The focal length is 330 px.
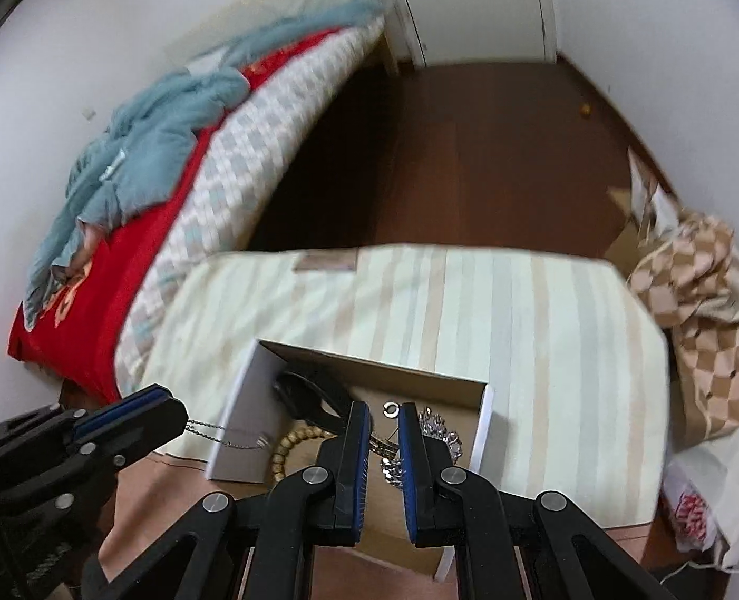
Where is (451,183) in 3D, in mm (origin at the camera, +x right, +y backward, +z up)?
(270, -1016, 394)

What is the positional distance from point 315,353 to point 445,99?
5.182ft

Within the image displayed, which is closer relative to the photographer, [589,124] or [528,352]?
[528,352]

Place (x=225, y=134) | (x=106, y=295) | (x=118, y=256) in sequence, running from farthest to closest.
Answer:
1. (x=225, y=134)
2. (x=118, y=256)
3. (x=106, y=295)

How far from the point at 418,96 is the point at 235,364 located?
163.8 centimetres

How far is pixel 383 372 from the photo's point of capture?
0.212 m

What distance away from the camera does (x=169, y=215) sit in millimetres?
499

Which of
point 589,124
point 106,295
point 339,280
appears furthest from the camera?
point 589,124

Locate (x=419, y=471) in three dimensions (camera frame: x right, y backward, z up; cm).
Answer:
(1.4, -8.0, -4.7)

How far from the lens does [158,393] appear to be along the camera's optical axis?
122mm

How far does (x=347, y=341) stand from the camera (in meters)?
0.296

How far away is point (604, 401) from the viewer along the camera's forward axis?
0.639ft

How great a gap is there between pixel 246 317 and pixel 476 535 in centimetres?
33.8

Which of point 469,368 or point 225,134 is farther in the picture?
point 225,134

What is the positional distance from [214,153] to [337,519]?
2.358 feet

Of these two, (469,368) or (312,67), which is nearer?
(469,368)

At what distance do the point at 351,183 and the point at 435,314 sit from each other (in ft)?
3.282

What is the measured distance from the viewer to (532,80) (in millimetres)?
1296

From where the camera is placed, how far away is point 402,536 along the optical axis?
196 millimetres

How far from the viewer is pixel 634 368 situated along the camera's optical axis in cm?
19.3

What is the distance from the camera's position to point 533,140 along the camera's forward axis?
102.9 centimetres

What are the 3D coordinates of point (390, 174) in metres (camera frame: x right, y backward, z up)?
(0.074, -1.132, 0.465)

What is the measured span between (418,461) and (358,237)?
0.955 m
